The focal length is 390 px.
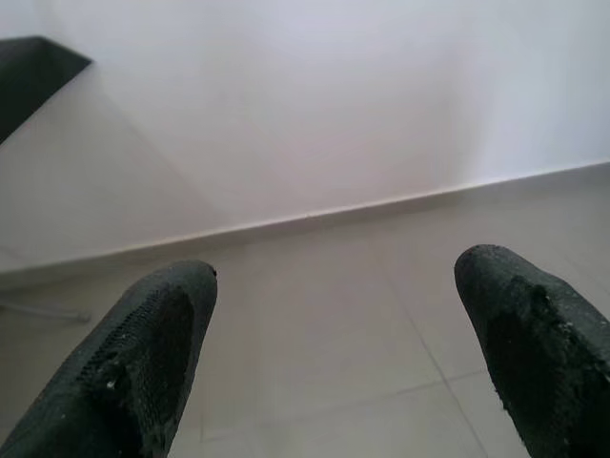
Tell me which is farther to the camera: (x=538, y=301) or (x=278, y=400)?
(x=278, y=400)

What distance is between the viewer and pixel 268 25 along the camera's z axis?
2.930 feet

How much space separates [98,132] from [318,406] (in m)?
0.838

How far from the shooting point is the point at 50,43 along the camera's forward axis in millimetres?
813

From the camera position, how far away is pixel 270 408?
2.814ft

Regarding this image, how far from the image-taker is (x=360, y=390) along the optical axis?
2.853 feet

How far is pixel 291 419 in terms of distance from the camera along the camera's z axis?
84.1 cm

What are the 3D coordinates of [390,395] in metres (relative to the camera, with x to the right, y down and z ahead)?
(0.190, 0.381, 0.861)

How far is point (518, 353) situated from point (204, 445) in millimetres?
908

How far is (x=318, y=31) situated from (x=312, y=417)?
889 millimetres

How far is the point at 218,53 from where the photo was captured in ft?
2.978

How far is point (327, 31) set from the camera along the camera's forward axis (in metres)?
0.934

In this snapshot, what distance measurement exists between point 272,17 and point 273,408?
88.5cm

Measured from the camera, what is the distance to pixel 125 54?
0.870m

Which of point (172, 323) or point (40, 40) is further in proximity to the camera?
point (40, 40)

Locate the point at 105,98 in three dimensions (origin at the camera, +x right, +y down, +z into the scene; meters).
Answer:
(-0.475, -0.298, 0.912)

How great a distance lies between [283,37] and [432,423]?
36.65 inches

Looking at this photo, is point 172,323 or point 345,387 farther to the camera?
point 345,387

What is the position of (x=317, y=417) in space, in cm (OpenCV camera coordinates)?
(2.7, 42.0, 84.0)

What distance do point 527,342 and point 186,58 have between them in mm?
977

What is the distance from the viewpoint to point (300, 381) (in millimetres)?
892
